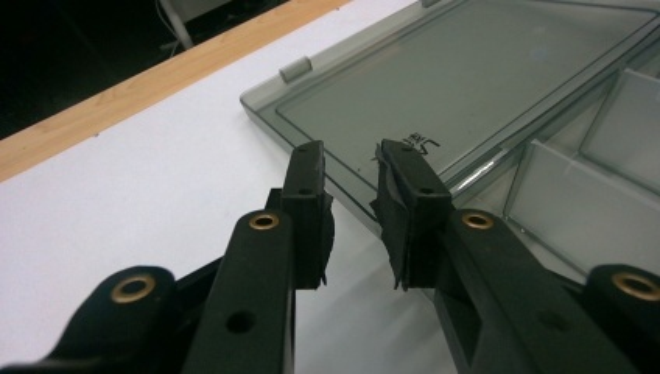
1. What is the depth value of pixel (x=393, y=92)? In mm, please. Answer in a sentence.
In this image, the depth of pixel (x=393, y=92) is roughly 190 millimeters.
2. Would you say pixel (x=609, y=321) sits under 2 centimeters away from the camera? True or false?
False
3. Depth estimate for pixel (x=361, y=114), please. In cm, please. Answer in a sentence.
The z-distance from the camera to pixel (x=361, y=114) is 18 centimeters.
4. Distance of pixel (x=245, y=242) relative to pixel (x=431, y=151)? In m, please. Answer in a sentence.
The estimated distance from pixel (x=245, y=242) to pixel (x=431, y=151) is 0.11 meters.
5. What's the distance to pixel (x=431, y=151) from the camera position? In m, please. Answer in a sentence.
The estimated depth of pixel (x=431, y=151) from the camera is 0.15 meters.
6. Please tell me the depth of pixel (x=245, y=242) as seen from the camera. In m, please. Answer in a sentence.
Pixel (x=245, y=242) has a depth from the camera of 0.07 meters.
